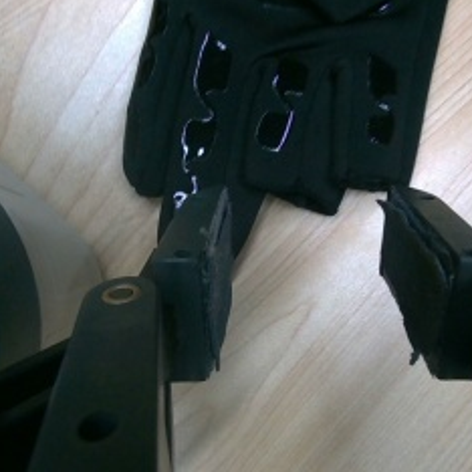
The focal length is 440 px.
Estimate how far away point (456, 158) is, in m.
0.159
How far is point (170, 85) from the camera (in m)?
0.137
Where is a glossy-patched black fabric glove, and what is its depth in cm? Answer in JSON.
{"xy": [279, 99], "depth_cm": 13.8}
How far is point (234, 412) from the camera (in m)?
0.146
